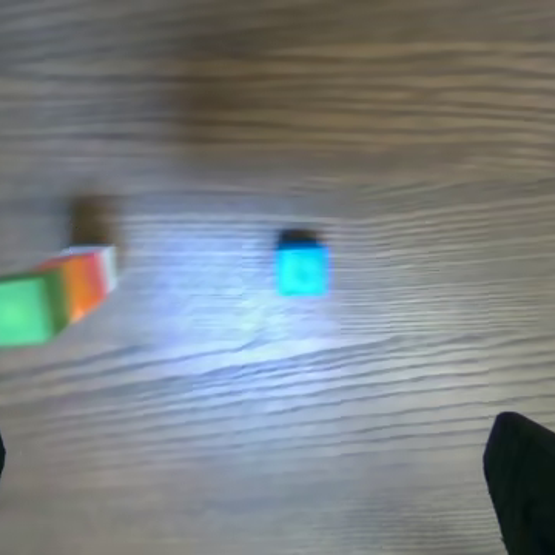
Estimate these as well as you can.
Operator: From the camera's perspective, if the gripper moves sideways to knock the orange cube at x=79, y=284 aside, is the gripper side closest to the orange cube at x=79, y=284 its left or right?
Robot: Left
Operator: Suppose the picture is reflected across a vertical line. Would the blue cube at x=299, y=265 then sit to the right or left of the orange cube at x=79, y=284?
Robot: Left
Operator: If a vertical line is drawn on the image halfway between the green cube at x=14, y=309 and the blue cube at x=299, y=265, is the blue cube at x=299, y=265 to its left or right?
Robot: Right
